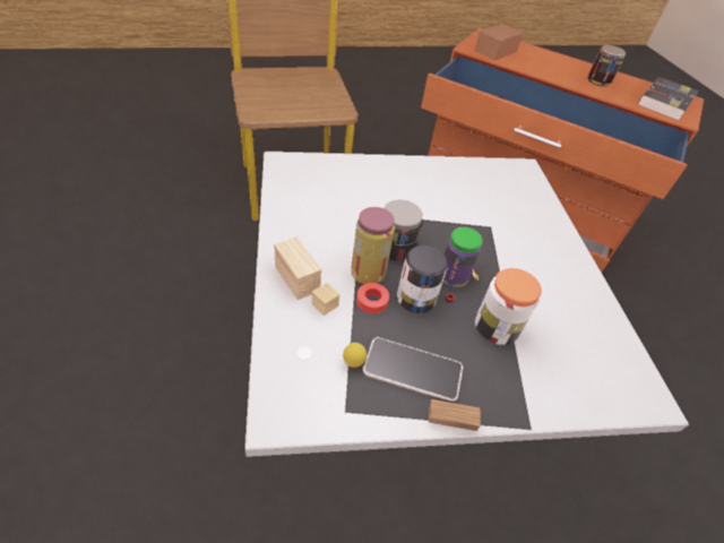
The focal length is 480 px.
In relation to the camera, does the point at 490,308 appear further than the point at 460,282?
No

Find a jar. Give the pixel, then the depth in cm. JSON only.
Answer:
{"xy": [372, 244], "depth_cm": 83.9}

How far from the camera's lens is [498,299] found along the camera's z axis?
31.19 inches

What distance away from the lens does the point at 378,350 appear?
2.679 ft

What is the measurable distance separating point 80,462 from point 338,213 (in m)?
0.995

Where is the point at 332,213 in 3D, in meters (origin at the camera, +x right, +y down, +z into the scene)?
(-0.066, -0.128, 1.058)

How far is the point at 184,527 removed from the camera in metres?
1.224

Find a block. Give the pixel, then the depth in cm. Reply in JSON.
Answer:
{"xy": [296, 267], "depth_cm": 85.6}

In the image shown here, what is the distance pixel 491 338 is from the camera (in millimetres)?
849

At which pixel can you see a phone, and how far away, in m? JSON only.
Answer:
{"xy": [413, 369], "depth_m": 0.798}

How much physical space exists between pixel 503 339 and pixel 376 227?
298 mm

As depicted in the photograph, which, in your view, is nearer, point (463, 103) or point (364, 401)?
point (364, 401)

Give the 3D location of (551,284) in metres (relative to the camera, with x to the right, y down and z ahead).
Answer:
(0.386, 0.026, 0.977)

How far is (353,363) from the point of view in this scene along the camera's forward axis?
77.5cm

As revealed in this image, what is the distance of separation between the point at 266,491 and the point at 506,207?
974mm

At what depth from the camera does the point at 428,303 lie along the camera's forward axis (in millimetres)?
869

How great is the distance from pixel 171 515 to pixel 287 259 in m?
0.833

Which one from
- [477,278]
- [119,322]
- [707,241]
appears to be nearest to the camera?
[477,278]

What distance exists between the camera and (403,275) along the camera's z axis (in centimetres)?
85.4

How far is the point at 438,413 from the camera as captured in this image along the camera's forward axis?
2.421ft
